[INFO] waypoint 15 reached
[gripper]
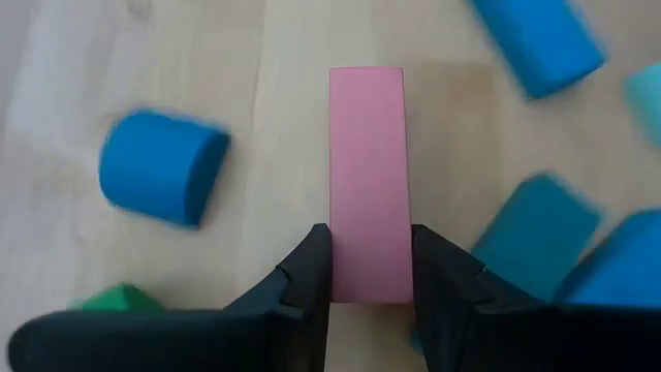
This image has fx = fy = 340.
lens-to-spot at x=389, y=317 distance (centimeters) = 11.4
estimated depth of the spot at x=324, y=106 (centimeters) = 13.0
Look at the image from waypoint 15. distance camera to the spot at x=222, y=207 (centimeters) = 12.1
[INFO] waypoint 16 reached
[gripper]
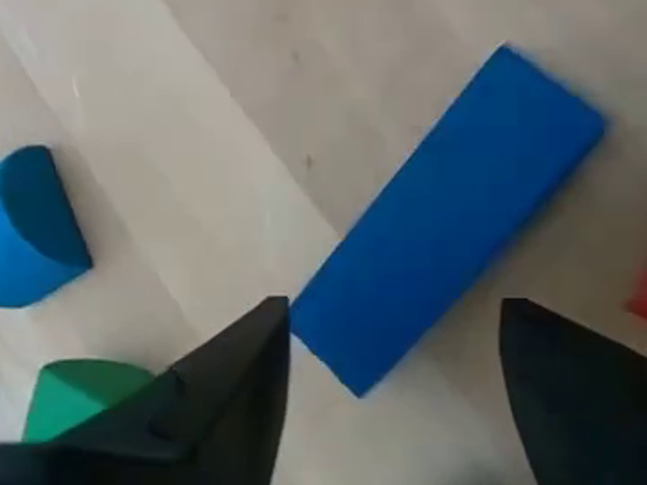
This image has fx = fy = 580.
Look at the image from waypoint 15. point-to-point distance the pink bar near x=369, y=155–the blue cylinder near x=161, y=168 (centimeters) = 6.4
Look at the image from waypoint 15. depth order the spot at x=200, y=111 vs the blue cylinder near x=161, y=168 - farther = spot at x=200, y=111
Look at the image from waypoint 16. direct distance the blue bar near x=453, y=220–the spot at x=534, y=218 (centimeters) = 2.0
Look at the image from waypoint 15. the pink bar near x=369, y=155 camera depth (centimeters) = 10.2
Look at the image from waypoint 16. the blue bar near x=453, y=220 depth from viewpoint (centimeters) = 10.7
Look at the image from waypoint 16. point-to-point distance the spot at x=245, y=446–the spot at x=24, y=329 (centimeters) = 13.5
